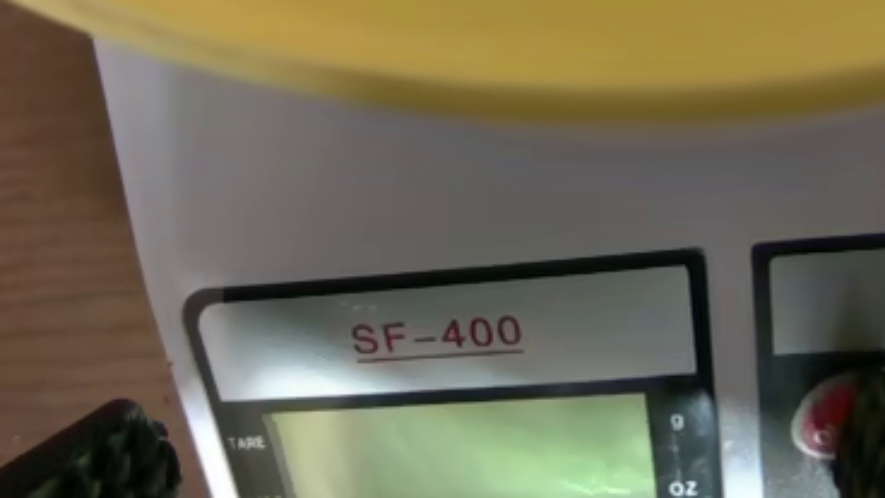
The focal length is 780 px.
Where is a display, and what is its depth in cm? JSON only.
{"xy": [527, 451], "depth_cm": 10.4}
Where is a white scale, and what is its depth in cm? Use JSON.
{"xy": [458, 289], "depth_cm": 9.8}
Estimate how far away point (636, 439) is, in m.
0.102
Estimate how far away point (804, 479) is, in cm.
10.1
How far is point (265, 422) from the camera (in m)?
0.108
